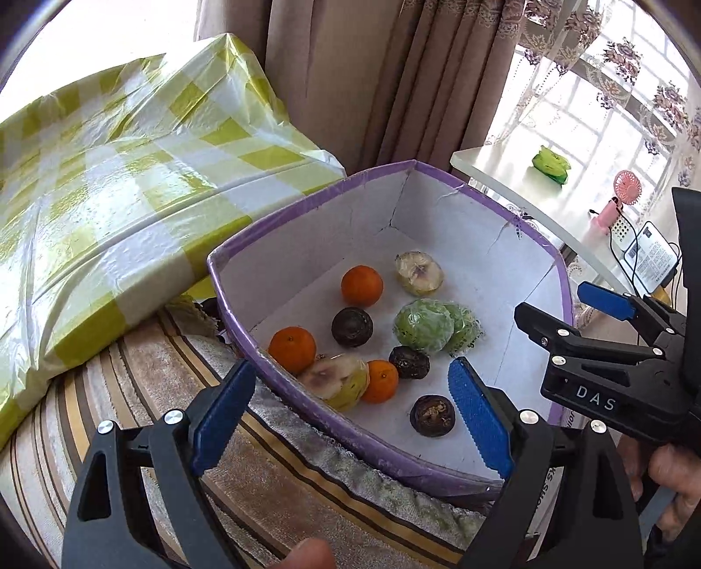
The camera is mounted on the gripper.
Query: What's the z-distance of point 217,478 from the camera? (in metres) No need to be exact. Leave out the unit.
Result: 0.08
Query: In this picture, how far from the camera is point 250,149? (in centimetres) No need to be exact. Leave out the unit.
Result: 27
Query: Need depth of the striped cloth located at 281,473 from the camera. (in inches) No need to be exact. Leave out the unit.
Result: 4
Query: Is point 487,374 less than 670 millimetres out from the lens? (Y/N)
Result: Y
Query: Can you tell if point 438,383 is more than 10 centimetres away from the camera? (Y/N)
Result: Y
